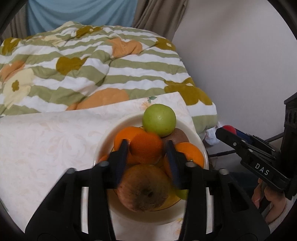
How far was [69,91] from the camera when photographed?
0.34 m

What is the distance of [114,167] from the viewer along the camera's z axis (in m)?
0.07

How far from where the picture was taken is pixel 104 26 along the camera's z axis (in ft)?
2.31

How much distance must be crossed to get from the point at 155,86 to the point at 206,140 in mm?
478

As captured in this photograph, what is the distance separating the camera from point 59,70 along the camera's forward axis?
0.40 m

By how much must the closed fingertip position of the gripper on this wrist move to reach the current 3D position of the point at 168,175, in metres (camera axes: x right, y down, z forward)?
(0.028, 0.046, 0.000)

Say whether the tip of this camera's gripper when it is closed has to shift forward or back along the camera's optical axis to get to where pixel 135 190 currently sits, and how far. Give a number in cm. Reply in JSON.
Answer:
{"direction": "back", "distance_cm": 2.6}

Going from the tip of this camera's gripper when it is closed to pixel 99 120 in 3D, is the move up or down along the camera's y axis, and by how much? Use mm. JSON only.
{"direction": "up", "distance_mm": 22}

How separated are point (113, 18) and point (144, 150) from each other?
1.36m

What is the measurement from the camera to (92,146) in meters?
0.18

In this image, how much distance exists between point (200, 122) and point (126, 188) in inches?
15.78

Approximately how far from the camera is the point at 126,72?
555mm

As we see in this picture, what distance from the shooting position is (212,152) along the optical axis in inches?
27.14

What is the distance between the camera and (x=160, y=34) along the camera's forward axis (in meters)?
1.07

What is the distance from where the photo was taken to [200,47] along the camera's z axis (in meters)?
0.71

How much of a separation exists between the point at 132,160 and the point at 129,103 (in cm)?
14.3

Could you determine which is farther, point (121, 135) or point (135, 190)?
point (121, 135)

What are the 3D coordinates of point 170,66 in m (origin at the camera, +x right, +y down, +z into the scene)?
(0.136, -0.285, 0.642)

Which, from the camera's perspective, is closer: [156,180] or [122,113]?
[156,180]

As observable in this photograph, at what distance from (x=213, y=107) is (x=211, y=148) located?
1.307 ft

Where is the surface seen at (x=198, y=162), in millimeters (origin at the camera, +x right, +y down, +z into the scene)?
(65, 64, 128)

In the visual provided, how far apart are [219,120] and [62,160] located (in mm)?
801

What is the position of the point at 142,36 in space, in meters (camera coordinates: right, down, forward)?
(-0.043, -0.606, 0.757)

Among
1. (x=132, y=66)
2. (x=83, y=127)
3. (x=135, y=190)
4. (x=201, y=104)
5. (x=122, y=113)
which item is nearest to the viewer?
(x=135, y=190)

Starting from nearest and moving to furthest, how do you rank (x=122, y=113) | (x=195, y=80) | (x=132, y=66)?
1. (x=122, y=113)
2. (x=132, y=66)
3. (x=195, y=80)

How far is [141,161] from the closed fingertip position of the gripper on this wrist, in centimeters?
2.7

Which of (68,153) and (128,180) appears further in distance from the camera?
(68,153)
